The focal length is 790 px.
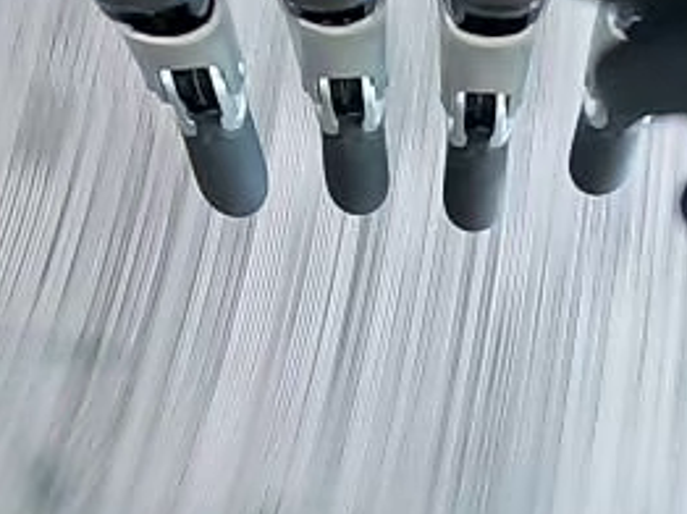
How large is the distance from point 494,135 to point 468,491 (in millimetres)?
549

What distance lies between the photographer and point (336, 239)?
2.167 ft

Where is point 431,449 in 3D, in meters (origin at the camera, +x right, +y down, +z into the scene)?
(0.075, 0.164, 0.659)

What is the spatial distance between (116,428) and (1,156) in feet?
0.704

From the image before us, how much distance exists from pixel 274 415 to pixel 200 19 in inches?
20.84

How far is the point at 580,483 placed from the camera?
679mm

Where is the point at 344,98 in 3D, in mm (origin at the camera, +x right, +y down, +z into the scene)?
(1, -32, 164)

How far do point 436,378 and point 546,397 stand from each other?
0.108 meters

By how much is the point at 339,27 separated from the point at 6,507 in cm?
52.3

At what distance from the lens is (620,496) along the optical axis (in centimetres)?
68.6

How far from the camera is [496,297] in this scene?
702 millimetres

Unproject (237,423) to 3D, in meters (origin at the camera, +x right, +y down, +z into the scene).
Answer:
(-0.083, 0.132, 0.622)

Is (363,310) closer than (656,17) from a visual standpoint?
No

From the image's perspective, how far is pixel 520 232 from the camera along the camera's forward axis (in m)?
0.708

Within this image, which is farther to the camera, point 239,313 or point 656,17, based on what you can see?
point 239,313

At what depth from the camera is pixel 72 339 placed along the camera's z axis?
597mm

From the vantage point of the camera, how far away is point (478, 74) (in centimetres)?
15.4

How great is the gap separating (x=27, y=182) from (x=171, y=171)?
10.2 cm

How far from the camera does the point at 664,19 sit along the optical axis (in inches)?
2.61

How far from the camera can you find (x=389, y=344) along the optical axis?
670 millimetres
